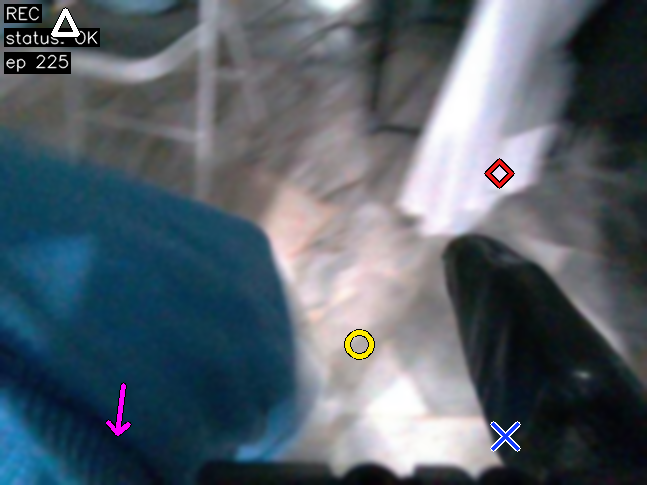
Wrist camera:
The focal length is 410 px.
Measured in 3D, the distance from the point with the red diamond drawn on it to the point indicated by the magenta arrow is 88.1 cm.
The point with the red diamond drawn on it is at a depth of 83.7 cm.
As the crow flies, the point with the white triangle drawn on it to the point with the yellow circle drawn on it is 95.1 cm.
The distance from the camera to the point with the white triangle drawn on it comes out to 90.4 cm.
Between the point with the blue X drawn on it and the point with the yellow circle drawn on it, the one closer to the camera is the point with the blue X drawn on it.
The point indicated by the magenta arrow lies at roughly 6.4 cm from the camera.
